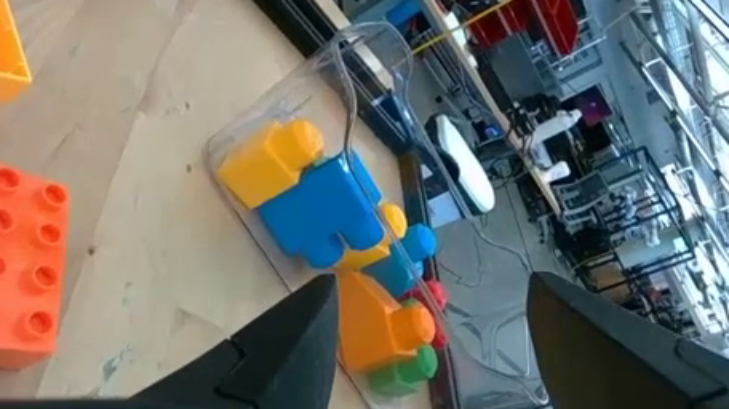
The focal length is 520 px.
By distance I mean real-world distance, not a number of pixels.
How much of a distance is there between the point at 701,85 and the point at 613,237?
1526 millimetres

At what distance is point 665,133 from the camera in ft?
14.549

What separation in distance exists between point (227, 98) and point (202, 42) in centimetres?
4.4

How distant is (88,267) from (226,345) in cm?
17.1

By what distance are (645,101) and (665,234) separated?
1.187m

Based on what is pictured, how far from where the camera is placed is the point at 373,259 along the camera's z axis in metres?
0.368

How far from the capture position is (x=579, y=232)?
455.5cm

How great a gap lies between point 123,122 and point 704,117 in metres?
5.198

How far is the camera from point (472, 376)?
1.244ft

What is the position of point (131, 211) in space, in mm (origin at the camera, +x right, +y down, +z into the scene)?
(-109, 3, 245)

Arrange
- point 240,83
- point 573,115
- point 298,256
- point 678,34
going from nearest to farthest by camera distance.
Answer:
point 298,256 < point 240,83 < point 573,115 < point 678,34

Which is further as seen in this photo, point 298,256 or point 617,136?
point 617,136

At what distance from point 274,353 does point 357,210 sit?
0.240 meters

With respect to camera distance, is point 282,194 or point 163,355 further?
point 282,194

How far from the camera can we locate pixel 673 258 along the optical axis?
4.350 m

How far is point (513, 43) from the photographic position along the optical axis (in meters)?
2.423

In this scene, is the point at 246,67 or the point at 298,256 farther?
the point at 246,67

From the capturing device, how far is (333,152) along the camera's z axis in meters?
0.294

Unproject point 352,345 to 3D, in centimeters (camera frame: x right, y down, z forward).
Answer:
(-0.7, 9.2, 33.5)

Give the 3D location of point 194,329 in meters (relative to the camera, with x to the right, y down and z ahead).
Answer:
(-0.081, 0.060, 0.247)

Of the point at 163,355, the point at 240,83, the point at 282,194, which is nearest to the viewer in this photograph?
the point at 163,355

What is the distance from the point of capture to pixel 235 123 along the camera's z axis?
311 millimetres

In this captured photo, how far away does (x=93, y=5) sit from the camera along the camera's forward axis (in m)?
0.283
